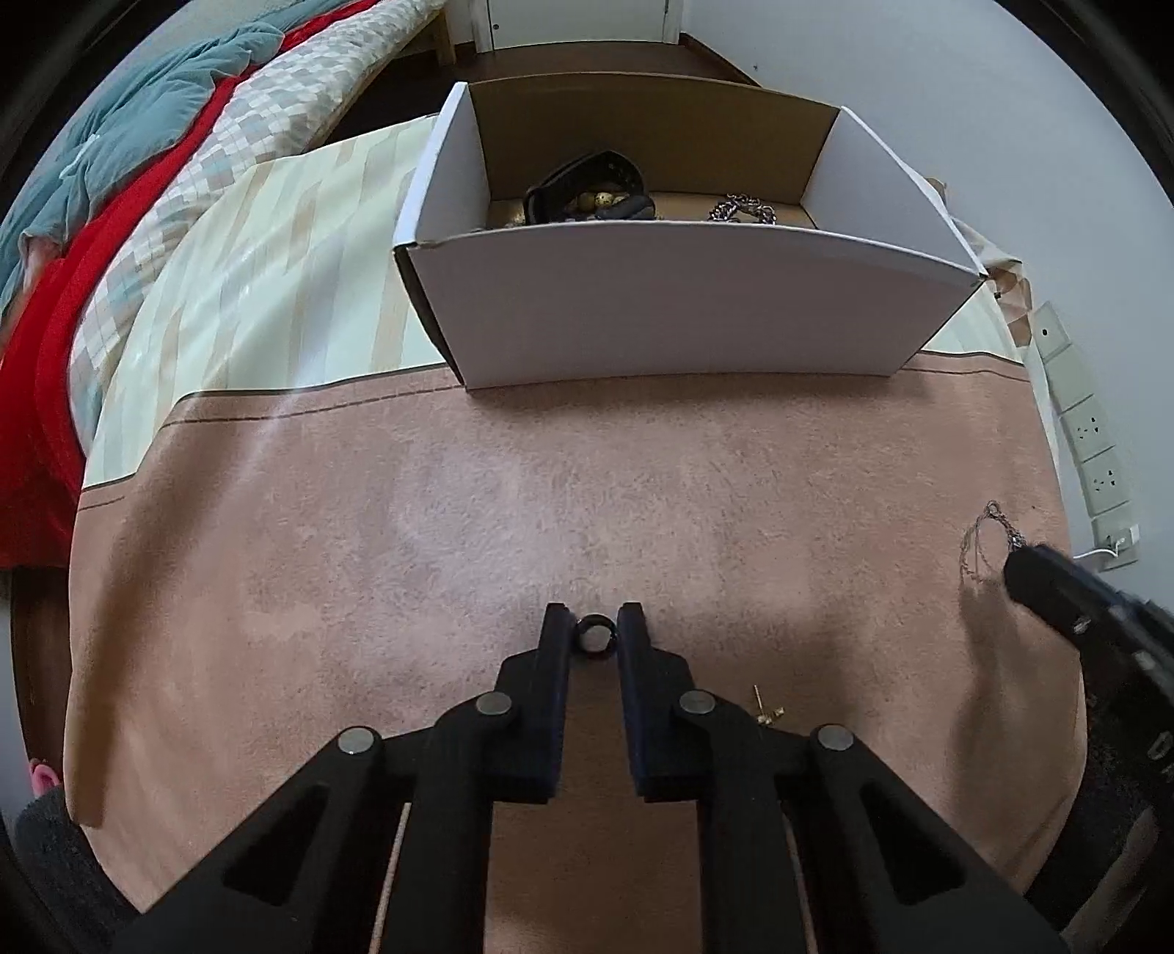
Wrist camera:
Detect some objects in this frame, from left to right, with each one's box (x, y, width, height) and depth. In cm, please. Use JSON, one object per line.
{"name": "white cardboard box", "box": [394, 73, 591, 316], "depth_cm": 9.2}
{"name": "silver chain bracelet", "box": [709, 194, 67, 31], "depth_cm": 18.4}

